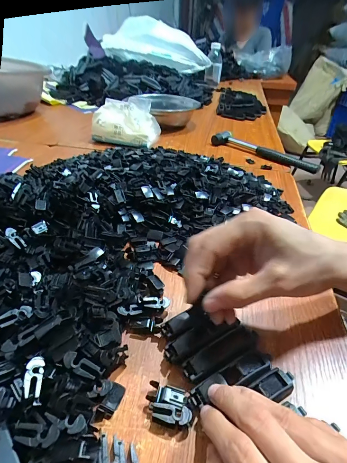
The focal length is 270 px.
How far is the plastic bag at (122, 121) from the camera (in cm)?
58.2
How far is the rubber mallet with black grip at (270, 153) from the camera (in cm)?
55.5
